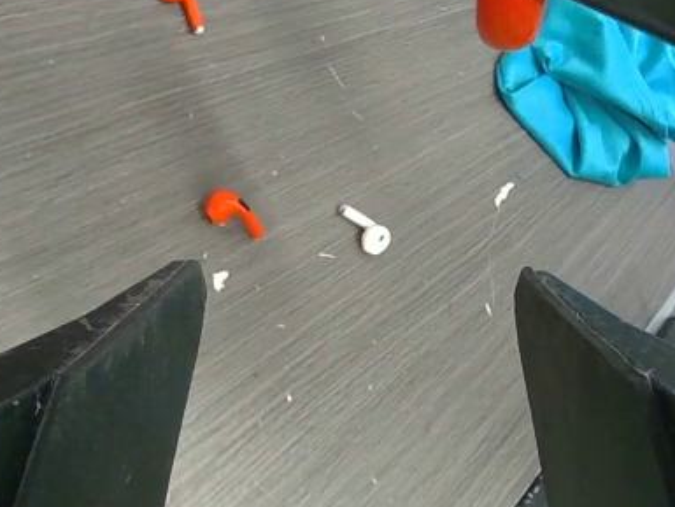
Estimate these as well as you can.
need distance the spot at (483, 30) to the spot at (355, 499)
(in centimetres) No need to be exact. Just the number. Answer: 23
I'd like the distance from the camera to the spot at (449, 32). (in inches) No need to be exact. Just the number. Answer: 19
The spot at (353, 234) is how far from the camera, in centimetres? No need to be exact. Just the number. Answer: 38
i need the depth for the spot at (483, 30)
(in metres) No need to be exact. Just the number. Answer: 0.20
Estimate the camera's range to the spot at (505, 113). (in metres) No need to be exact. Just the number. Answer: 0.50
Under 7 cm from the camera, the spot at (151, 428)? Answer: no
